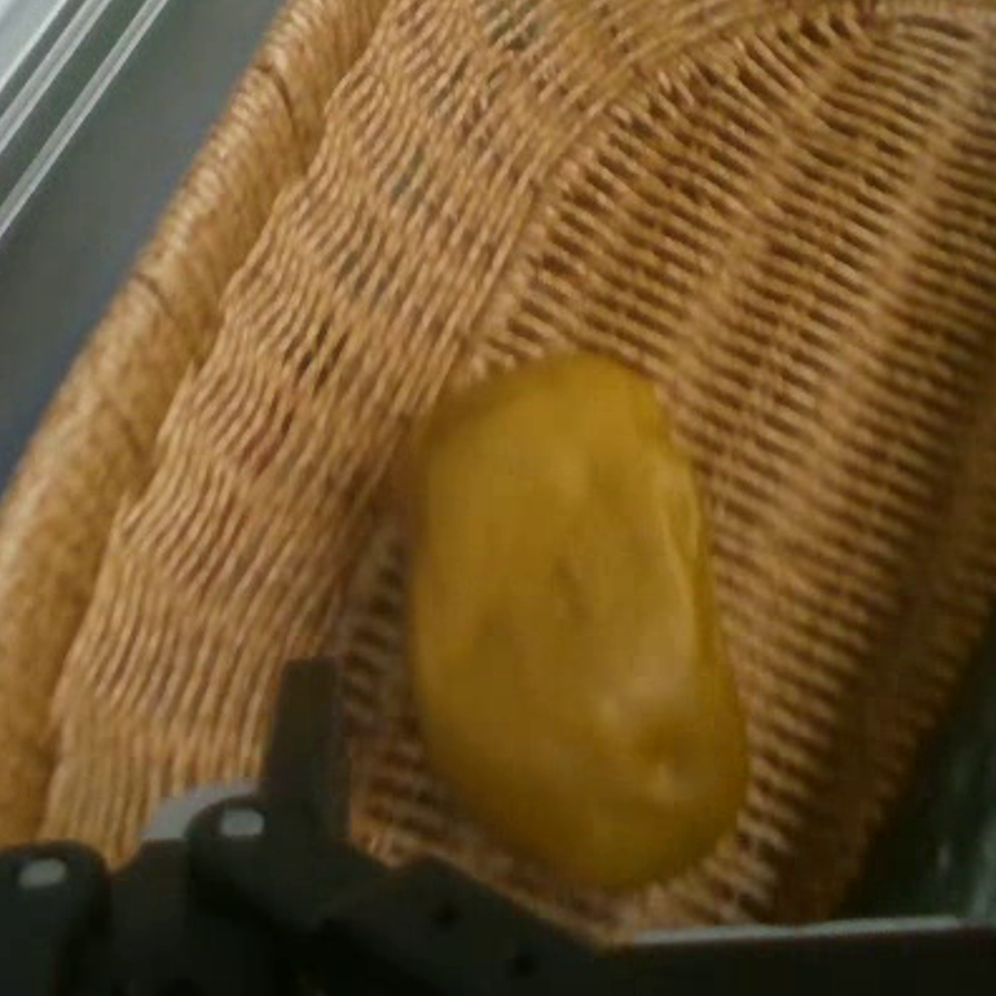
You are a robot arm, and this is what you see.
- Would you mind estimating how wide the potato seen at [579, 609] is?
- 5.1 cm
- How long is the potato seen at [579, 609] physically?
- 8.9 cm
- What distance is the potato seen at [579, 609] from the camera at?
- 24.7 cm
